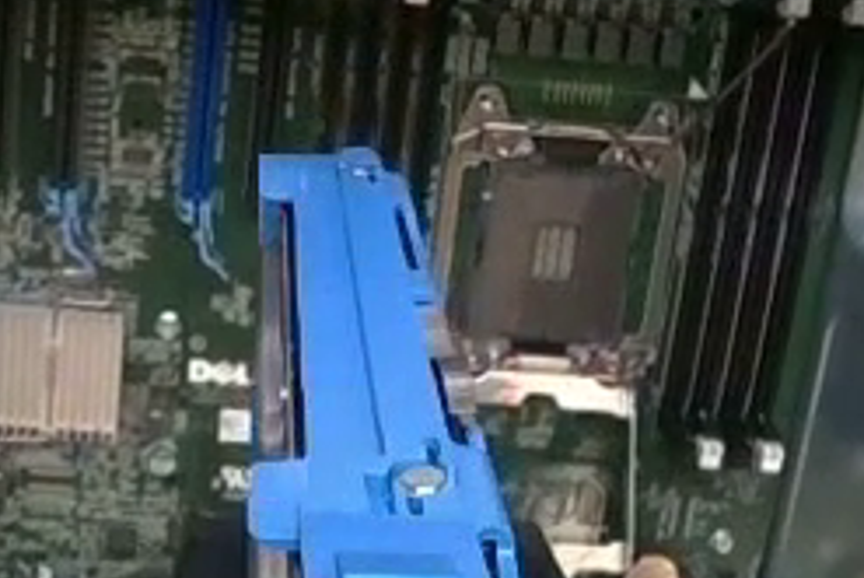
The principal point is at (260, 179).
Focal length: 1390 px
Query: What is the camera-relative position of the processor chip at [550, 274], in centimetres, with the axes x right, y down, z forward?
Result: (9.3, 3.1, 44.5)
